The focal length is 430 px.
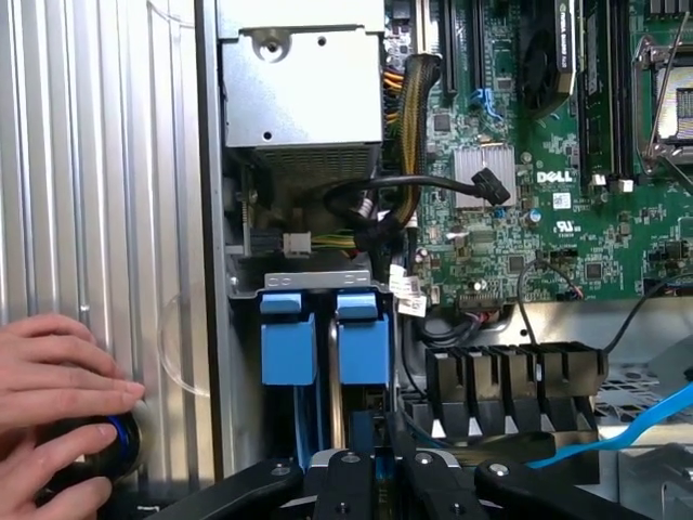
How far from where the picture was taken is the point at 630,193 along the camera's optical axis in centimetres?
31.9

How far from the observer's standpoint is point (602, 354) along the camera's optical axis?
0.245 meters

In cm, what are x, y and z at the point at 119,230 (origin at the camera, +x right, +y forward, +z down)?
(-18.3, 34.3, -2.8)

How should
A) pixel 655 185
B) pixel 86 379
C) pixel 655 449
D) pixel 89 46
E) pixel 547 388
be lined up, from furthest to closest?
1. pixel 89 46
2. pixel 655 185
3. pixel 86 379
4. pixel 547 388
5. pixel 655 449

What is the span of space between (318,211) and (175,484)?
0.250 m

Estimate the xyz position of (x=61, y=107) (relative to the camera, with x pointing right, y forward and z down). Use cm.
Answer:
(-23.1, 34.2, -12.8)

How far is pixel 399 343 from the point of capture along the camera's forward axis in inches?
12.94

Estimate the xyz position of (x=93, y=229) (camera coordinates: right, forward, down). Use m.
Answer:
(-0.205, 0.343, -0.029)

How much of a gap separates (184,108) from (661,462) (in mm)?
384

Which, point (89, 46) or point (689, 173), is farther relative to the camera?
point (89, 46)

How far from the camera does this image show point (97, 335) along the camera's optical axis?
343 mm

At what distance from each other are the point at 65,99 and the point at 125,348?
0.682ft

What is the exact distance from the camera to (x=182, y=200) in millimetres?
343

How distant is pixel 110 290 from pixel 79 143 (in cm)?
12.2

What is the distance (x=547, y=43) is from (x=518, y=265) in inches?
5.88

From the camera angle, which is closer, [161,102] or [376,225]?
[376,225]

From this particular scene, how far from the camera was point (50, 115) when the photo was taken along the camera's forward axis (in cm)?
34.2

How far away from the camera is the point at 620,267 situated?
1.051 ft

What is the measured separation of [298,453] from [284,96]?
16.3 centimetres

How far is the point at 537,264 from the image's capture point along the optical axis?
0.317 meters

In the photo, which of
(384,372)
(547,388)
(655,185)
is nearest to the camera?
(384,372)

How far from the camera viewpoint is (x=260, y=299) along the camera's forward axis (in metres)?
0.182

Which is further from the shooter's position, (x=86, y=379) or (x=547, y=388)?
(x=86, y=379)
